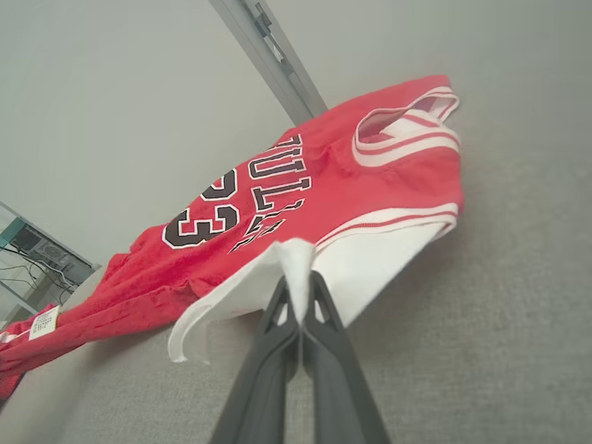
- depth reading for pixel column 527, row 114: 8.2 inches.
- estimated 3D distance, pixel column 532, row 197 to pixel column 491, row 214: 0.8 inches.
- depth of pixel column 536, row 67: 9.5 inches.
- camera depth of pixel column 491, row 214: 6.5 inches.
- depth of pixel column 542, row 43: 10.3 inches.
